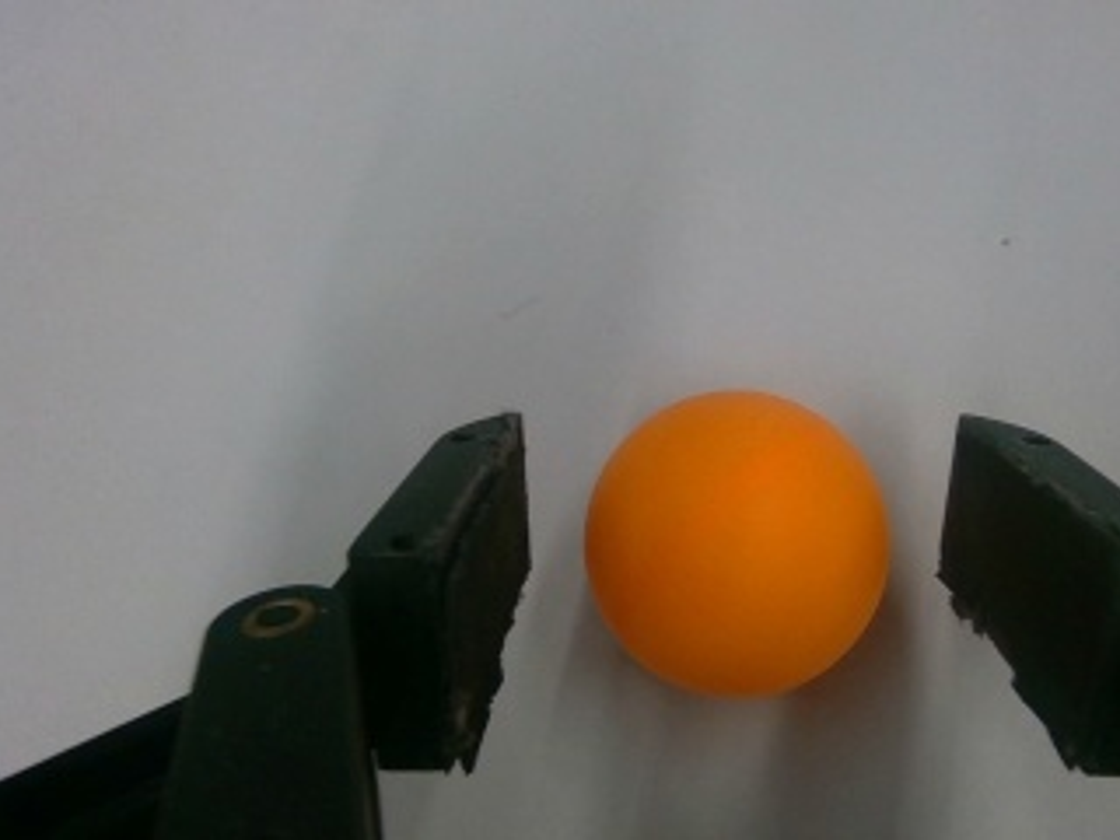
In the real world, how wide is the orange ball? ~4.0 centimeters
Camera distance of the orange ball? ~9.1 centimeters
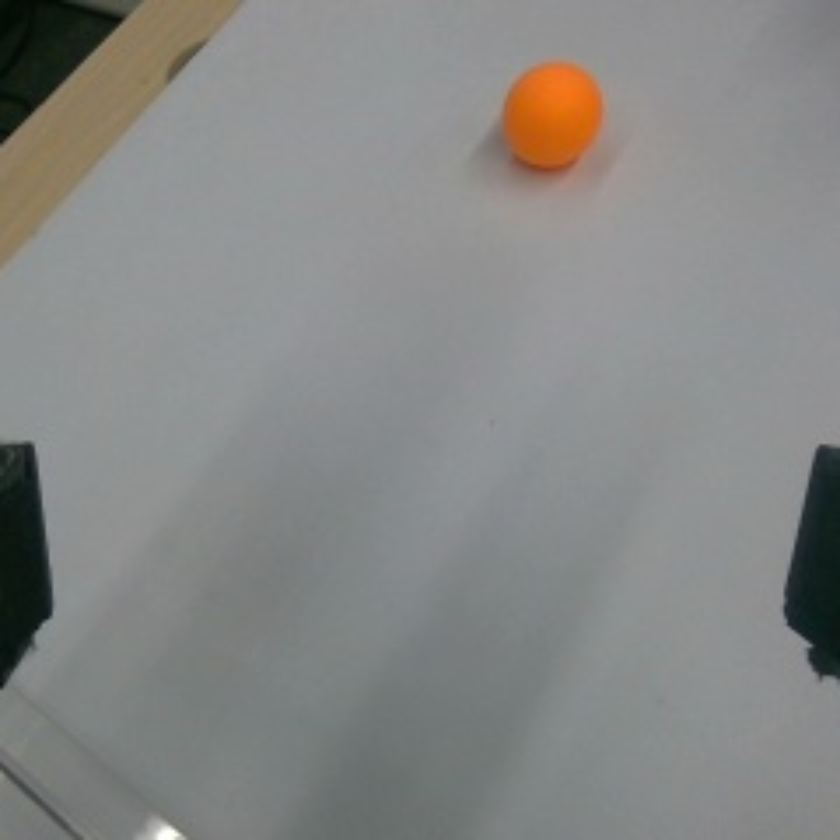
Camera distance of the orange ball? ~30.0 centimeters
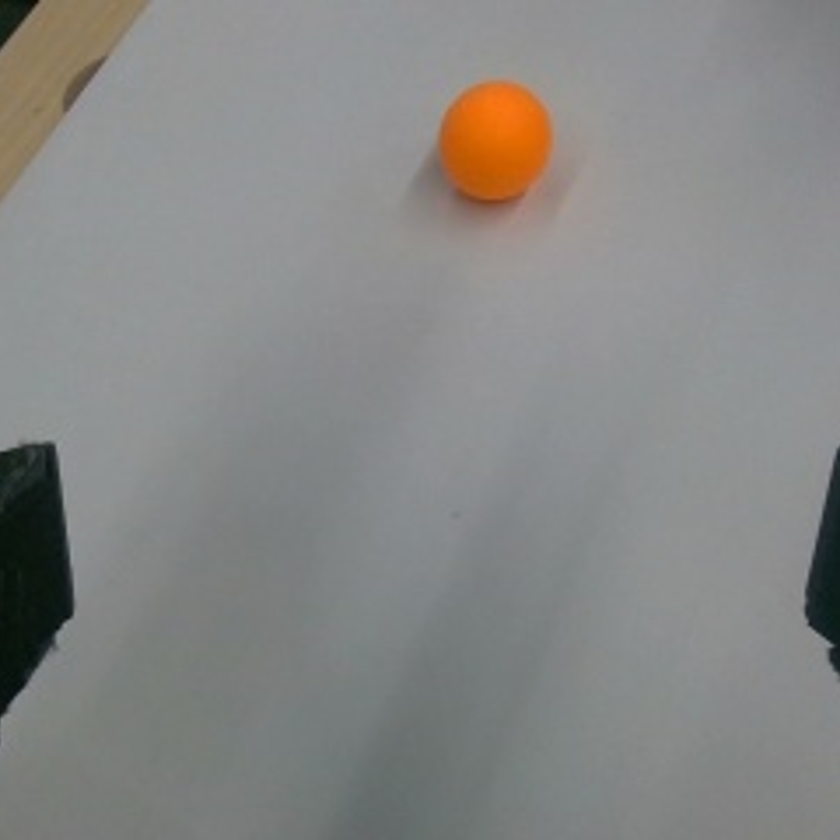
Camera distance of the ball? ~26.2 centimeters
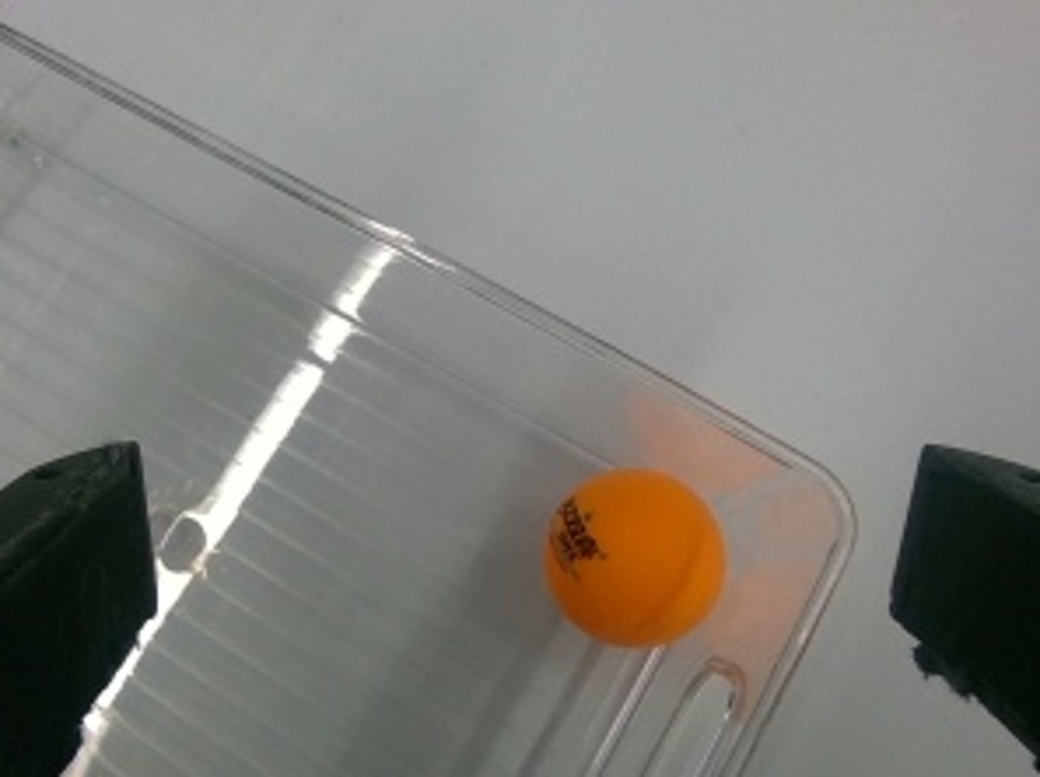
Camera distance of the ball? ~15.9 centimeters
